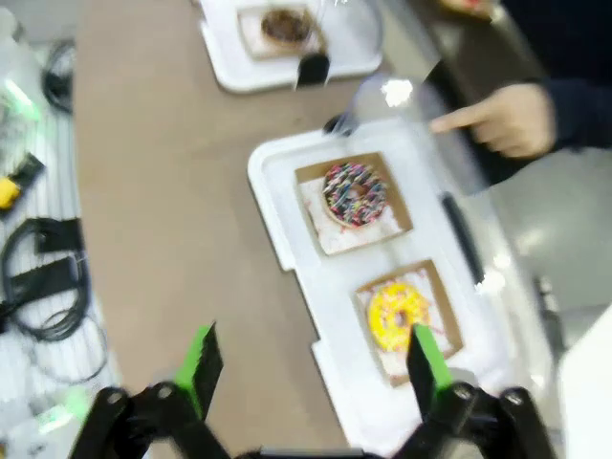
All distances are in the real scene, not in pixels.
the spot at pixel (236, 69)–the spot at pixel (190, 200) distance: 24.2 cm
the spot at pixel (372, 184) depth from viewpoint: 47.7 cm
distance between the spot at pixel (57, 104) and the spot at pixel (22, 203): 22.9 cm
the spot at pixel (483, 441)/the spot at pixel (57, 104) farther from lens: the spot at pixel (57, 104)
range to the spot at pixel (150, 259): 42.8 cm
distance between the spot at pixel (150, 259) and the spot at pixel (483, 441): 43.3 cm
